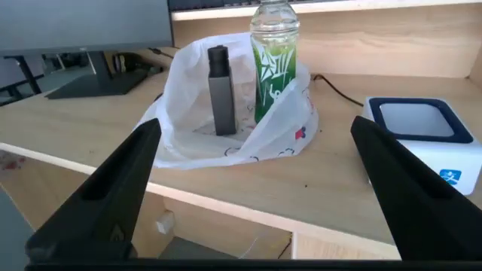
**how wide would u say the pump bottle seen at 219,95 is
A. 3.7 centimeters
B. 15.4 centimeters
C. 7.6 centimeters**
A.

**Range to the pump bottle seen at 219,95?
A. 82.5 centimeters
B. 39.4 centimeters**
B.

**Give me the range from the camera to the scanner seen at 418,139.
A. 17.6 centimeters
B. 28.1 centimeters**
B.

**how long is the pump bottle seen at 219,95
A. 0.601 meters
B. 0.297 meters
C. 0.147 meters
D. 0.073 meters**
C.

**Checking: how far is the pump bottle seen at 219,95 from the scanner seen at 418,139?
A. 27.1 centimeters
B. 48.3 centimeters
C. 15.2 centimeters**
A.

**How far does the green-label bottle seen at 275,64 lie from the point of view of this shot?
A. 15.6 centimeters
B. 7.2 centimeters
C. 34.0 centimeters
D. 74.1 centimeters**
C.

